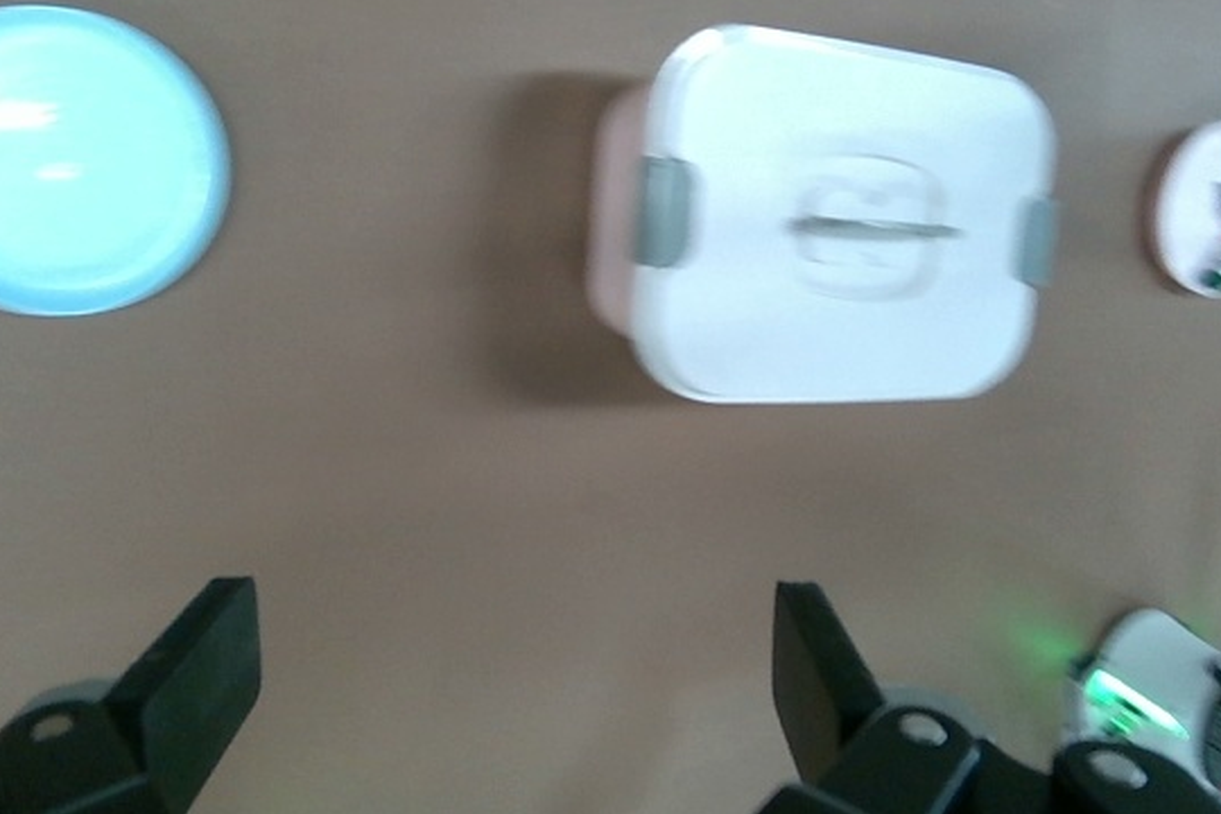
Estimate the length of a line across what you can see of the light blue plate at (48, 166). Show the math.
True span ≈ 18.5 cm
Opposite edges: (45, 7), (45, 315)
Span in the image = 315 − 7 = 308 px
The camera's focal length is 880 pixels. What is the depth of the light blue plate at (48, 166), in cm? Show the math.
Depth = focal length × true span ÷ span in the image = 880 × 18.5 ÷ 308 = 52.9 cm
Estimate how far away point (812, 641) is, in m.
0.126
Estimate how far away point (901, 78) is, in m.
0.580
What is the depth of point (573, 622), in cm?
72.4
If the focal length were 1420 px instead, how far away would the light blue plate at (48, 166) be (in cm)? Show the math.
Depth = focal length × true span ÷ span in the image = 1420 × 18.5 ÷ 308 = 85.3 cm
